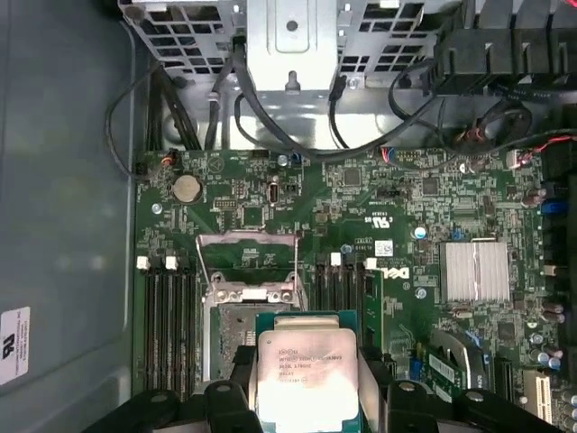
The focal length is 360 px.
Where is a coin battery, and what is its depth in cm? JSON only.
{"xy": [187, 188], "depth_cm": 26.3}
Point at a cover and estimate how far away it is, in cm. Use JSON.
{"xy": [251, 289], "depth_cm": 25.3}
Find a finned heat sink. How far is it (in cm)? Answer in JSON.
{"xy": [478, 271], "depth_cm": 25.1}
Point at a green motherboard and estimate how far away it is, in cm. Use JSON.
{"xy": [397, 199], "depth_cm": 26.5}
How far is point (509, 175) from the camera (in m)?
0.265
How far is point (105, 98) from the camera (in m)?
0.230
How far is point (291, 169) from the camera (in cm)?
26.9
